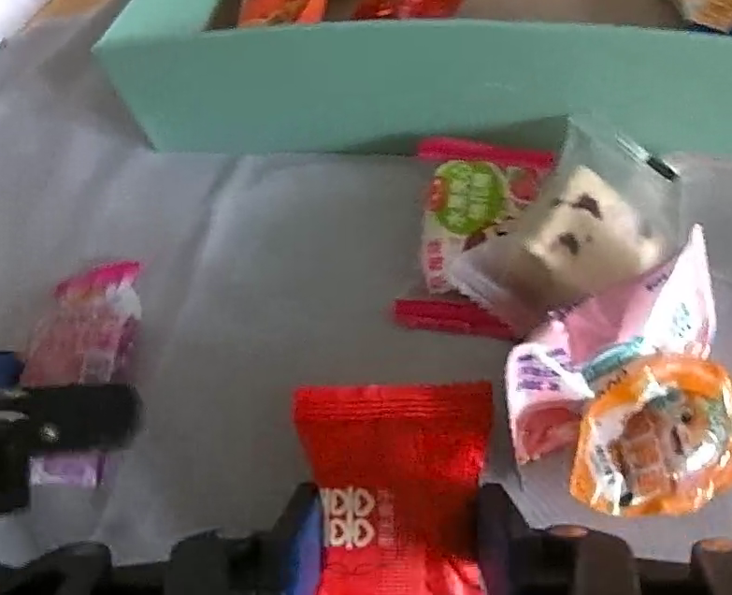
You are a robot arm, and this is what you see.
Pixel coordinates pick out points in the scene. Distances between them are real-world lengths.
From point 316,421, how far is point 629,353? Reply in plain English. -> It comes to 75 mm.
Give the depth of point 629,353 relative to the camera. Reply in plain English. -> Its depth is about 156 mm.
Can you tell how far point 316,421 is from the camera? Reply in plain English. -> It's roughly 147 mm from the lens.
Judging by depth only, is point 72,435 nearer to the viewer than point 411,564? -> No.
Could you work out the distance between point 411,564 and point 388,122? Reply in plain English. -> 147 mm
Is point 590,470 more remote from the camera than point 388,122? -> No.
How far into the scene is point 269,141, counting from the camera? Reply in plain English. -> 253 mm or so.
